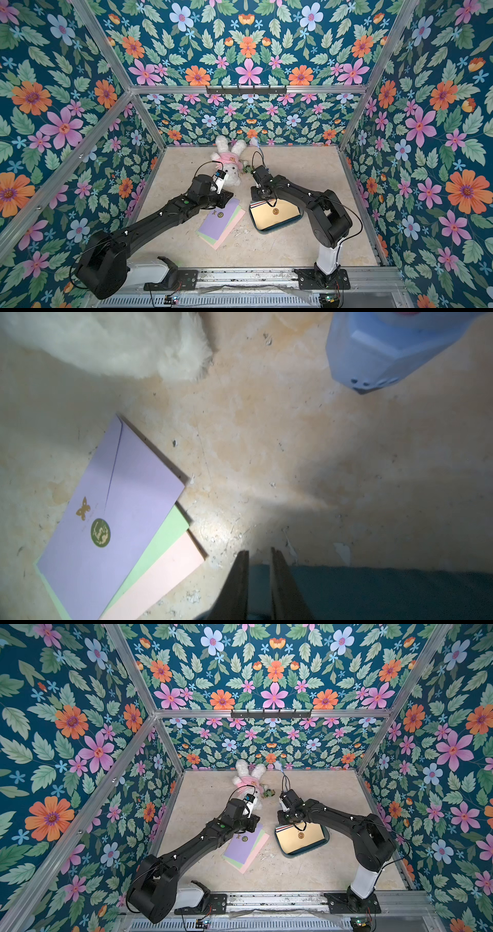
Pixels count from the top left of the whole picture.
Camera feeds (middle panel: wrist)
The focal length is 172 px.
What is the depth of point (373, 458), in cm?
13.2
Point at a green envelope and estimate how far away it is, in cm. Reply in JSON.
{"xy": [159, 546], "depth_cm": 17.9}
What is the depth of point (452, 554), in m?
0.123
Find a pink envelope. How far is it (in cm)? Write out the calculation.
Pixel: (165, 572)
Opposite edges: (142, 574), (163, 596)
Size in the image = sqrt((163 - 142)^2 + (596 - 574)^2) = 30 px
Actual size ≈ 3.1 cm
Depth = focal length * actual size / size in the image = 172 * 3.1 / 30 = 17.8 cm
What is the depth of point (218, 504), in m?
0.164
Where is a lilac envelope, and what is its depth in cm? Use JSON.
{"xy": [115, 520], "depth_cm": 19.3}
